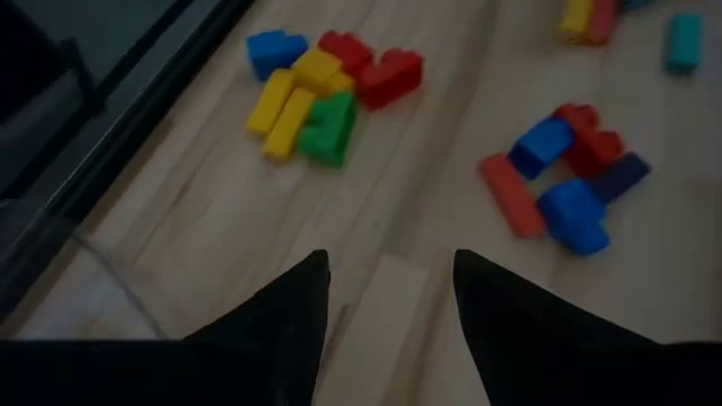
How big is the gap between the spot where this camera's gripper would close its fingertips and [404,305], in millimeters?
191

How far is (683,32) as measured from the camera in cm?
38.6

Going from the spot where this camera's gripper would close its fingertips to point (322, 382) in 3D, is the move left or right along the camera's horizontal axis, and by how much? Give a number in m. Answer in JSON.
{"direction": "left", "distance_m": 0.041}

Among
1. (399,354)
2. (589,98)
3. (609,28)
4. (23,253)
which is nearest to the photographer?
(399,354)

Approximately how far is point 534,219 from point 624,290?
9.1 centimetres

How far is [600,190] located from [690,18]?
10.09 inches

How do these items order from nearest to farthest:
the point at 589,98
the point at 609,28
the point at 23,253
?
the point at 23,253 < the point at 589,98 < the point at 609,28

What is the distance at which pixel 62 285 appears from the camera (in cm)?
29.8

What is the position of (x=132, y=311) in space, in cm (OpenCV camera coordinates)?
(-18.4, 8.4, 28.9)

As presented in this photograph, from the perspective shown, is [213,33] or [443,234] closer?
[443,234]

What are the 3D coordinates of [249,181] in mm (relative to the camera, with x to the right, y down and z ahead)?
(-104, -23, 334)

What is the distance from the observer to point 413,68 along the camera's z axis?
35.0 centimetres

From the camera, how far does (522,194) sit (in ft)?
1.019

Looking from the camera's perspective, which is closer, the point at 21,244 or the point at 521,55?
the point at 21,244

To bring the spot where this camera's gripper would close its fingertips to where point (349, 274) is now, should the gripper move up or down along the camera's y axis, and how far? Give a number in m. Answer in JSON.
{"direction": "down", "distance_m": 0.037}

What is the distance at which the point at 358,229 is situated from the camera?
0.315 m

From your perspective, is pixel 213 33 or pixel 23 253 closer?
pixel 23 253

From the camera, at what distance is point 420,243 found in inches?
12.21

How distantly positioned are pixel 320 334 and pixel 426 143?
0.280 metres

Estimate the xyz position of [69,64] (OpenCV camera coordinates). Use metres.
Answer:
(-1.175, -0.566, 1.442)

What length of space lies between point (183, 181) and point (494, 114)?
1.001 feet

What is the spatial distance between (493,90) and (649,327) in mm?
249

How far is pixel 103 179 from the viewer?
0.328 meters

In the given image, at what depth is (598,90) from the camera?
373 millimetres

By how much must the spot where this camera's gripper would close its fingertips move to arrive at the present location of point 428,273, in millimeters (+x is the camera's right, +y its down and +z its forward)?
(43, 36, 190)

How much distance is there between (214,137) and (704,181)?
1.508 feet

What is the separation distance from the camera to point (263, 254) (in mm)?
307
